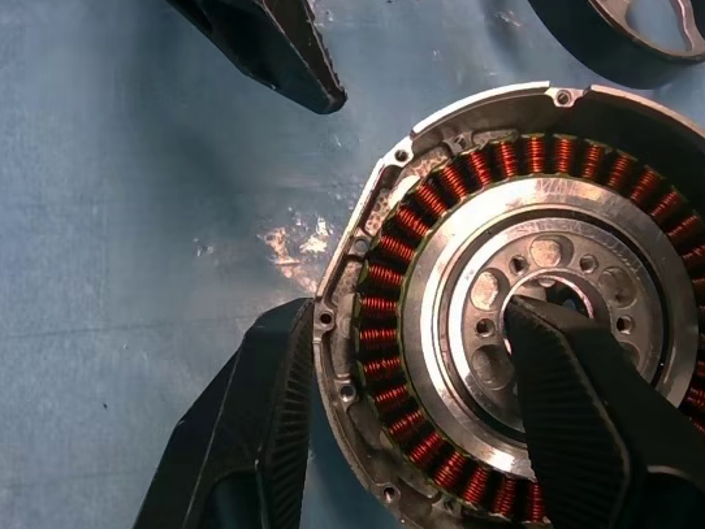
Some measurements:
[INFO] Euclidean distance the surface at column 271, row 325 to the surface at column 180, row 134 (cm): 8
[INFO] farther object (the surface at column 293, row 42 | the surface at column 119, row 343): surface at column 119, row 343
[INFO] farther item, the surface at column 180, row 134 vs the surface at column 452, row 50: surface at column 452, row 50
